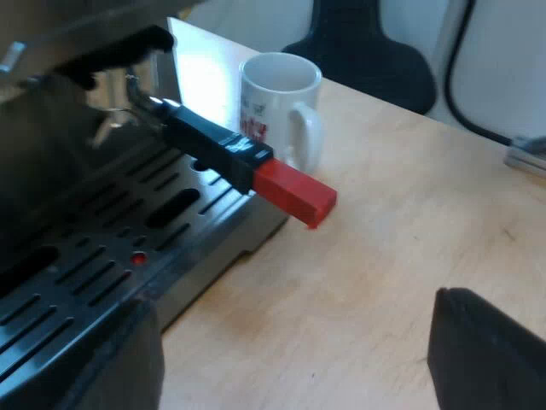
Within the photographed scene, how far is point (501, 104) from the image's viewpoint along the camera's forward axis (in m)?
1.36

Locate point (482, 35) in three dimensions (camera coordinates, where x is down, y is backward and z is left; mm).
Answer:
(-459, -1313, -509)

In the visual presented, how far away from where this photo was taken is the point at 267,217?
444 millimetres

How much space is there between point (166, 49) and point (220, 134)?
0.286 feet

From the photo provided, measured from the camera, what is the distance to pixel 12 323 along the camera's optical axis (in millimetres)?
321

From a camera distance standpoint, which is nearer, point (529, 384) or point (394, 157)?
point (529, 384)

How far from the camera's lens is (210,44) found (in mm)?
743

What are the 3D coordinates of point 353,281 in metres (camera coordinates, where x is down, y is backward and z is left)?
(0.055, -0.444, -0.063)

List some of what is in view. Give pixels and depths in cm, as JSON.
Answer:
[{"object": "espresso machine", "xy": [51, 51], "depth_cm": 21.9}]

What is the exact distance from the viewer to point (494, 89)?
4.441 ft

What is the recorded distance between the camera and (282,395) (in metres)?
0.36

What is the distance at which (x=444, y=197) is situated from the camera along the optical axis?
539 mm

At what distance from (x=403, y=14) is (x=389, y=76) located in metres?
0.29

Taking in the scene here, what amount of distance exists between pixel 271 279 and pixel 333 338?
7.4 centimetres

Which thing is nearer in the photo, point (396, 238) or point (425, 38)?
point (396, 238)

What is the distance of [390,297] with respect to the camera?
43.5 centimetres

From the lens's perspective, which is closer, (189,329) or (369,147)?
(189,329)
